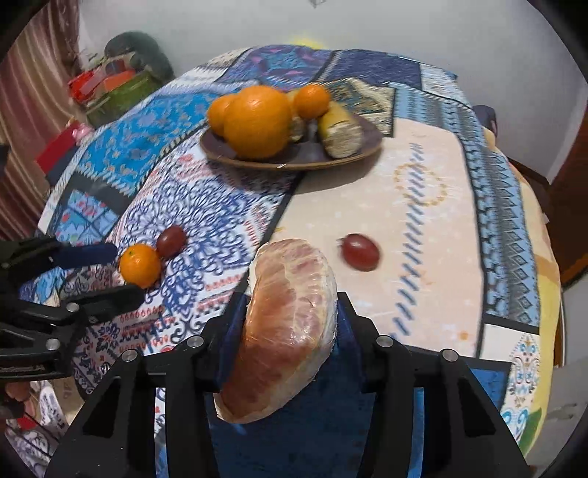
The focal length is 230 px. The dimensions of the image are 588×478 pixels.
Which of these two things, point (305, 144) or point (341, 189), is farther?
point (305, 144)

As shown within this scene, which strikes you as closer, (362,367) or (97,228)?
(362,367)

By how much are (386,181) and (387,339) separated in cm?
14.8

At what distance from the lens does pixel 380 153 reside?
0.200 meters

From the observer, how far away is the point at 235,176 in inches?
7.93

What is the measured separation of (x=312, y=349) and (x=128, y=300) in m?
0.107

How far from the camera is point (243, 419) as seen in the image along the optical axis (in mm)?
79

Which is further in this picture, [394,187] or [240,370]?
[394,187]

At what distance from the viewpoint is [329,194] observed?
175 millimetres

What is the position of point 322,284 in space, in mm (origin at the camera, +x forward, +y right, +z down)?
(104, 17, 19)

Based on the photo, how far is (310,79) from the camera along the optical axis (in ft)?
1.168

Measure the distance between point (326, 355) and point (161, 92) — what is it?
0.574 m

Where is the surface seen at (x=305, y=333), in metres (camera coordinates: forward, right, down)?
(0.090, 0.008, 0.037)

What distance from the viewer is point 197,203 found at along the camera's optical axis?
0.189m

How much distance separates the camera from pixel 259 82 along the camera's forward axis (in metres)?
0.341

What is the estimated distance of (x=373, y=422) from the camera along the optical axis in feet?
0.155

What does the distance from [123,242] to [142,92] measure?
1.491 meters

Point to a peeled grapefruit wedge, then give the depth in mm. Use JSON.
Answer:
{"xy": [284, 330], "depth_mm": 92}
